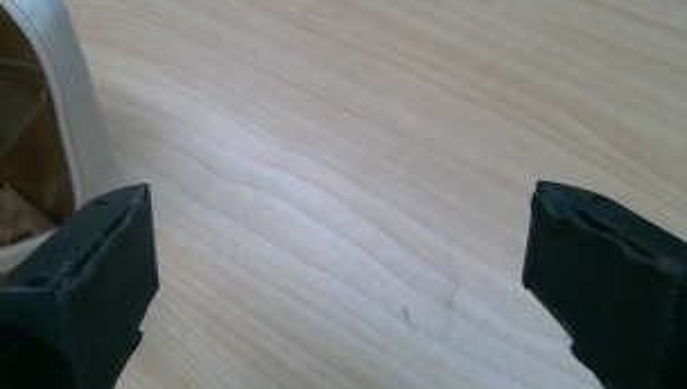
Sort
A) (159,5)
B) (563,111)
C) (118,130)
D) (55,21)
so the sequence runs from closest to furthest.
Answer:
(55,21) → (118,130) → (563,111) → (159,5)

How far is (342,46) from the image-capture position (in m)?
0.264

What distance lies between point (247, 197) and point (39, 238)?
0.083 m

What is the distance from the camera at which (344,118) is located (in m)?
0.236

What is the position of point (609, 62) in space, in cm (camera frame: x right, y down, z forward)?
(13.9, -7.0, 26.9)

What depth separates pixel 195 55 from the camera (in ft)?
0.834

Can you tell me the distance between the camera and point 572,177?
22.6 cm

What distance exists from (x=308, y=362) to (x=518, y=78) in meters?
0.178

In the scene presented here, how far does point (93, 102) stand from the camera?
0.160 meters

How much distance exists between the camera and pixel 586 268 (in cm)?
8.5

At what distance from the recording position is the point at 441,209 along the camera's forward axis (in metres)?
0.213

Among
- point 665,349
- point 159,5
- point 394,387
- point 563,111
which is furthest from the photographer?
point 159,5

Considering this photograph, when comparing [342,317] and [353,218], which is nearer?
[342,317]

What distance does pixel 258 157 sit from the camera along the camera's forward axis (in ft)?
0.722

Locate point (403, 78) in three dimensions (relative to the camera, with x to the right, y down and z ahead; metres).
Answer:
(0.030, -0.060, 0.254)

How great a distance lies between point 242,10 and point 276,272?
0.166 m

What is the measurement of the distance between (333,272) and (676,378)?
0.130m

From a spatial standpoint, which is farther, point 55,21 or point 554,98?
point 554,98

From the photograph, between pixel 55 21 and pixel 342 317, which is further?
pixel 342 317

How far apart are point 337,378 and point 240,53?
172mm

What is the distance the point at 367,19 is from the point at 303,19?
0.036m

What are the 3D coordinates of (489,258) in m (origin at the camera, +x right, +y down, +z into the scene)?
(0.057, 0.025, 0.202)

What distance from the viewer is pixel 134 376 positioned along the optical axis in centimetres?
16.6
